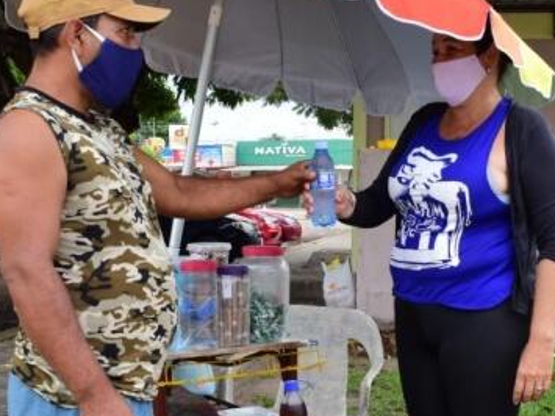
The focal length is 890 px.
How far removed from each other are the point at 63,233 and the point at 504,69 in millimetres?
1616

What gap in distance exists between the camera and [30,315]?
1990 mm

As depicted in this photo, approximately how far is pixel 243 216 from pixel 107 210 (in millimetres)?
15889

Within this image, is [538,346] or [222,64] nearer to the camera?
[538,346]

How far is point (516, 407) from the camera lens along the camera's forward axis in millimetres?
2681

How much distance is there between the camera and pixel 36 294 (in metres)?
1.99

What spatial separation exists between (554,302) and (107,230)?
1327 millimetres

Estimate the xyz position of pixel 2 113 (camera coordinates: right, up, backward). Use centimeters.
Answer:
(-62, 21, -209)

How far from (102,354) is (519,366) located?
1.23m

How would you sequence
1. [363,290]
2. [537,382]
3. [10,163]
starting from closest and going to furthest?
[10,163]
[537,382]
[363,290]

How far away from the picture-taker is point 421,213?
2.75m

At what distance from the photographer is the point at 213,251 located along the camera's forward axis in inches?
125

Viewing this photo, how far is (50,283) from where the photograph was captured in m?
2.00

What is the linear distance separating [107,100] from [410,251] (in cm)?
107

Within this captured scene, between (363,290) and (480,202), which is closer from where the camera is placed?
(480,202)

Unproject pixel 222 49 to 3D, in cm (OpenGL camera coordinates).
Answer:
(-23, 67, -386)

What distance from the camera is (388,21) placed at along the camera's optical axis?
3.39 m

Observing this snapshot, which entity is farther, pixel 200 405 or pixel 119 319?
pixel 200 405

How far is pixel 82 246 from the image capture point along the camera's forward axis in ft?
6.94

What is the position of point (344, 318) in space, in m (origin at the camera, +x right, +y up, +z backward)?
(0.30, -0.50, -3.95)

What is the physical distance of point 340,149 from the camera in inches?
1782

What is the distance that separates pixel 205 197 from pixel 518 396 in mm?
1131

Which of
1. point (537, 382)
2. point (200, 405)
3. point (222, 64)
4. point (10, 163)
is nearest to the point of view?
point (10, 163)
